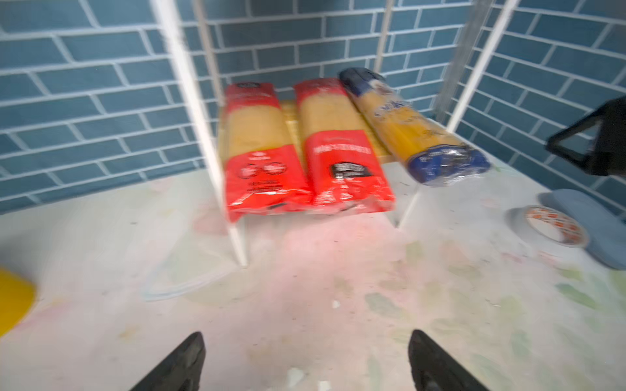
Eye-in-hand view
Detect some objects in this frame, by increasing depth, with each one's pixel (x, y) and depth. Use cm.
1. red noodle package: [264, 175], 21.7 cm
2. yellow blue pasta package: [431, 154], 21.9 cm
3. red noodle package: [345, 172], 21.9 cm
4. tape roll: [550, 231], 38.9 cm

